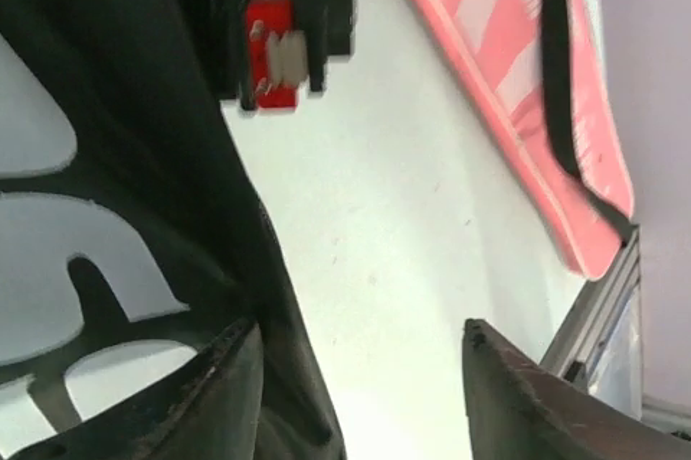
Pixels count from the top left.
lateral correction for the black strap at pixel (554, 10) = right
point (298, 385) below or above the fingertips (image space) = below
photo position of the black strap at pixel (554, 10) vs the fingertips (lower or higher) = higher
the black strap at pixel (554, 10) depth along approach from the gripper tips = 10.2 inches
